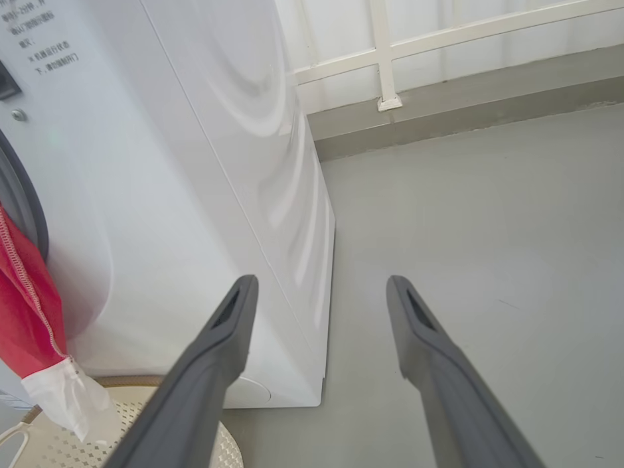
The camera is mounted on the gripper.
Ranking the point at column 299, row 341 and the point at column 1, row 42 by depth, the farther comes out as the point at column 299, row 341.
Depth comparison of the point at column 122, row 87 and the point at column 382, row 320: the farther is the point at column 382, row 320.
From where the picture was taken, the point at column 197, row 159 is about 0.239 meters away.
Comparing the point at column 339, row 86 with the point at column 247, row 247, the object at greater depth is the point at column 339, row 86.
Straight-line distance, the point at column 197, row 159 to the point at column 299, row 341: 0.247 meters.
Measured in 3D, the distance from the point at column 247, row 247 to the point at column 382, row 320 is 0.331 meters.
